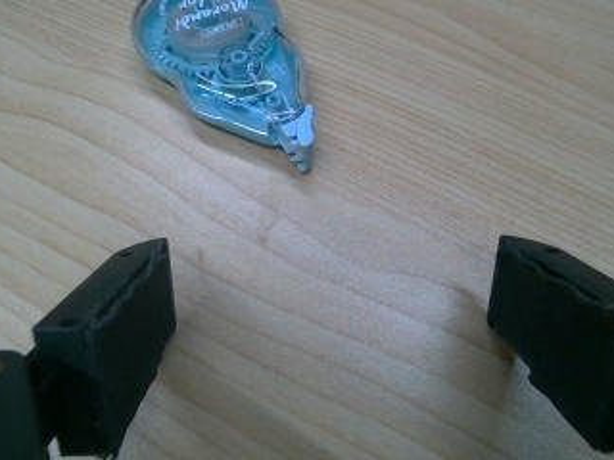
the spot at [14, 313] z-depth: 101 mm
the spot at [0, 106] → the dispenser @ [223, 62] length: 77 mm
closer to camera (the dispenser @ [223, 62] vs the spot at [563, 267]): the spot at [563, 267]
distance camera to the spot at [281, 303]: 104 mm
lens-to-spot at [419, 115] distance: 137 mm
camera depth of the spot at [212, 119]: 126 mm
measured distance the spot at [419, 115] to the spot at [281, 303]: 78 mm
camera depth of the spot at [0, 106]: 135 mm
